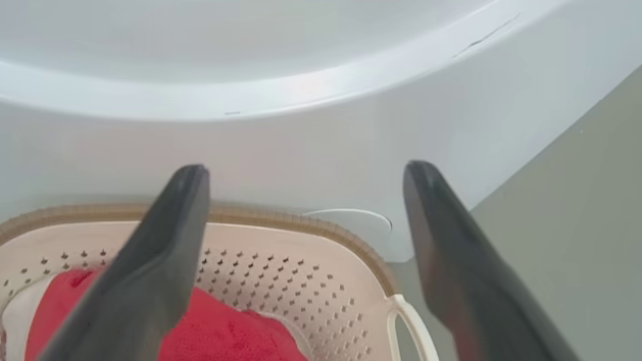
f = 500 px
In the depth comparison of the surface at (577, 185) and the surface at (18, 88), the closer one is the surface at (18, 88).
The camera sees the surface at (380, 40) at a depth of 0.277 m.
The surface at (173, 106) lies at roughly 0.288 m from the camera.
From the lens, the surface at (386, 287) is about 0.378 m away.
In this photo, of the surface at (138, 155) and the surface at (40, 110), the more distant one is the surface at (138, 155).
